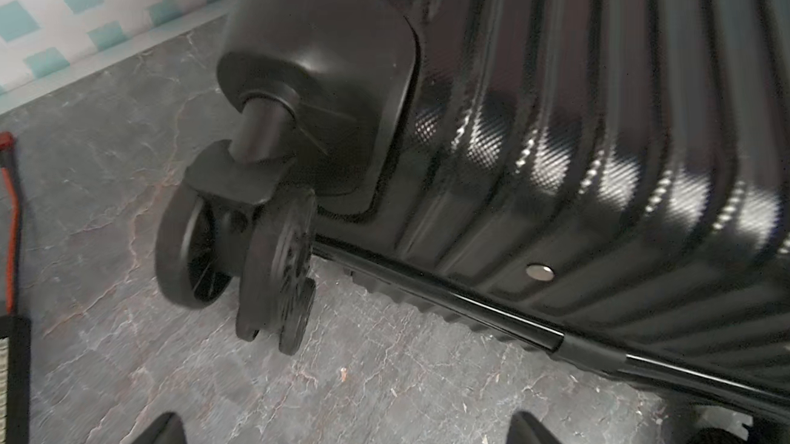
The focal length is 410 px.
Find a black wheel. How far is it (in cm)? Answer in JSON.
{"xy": [193, 283], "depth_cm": 13.9}
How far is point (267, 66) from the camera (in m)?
0.134
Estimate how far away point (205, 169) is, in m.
0.130
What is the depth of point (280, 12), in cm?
13.2
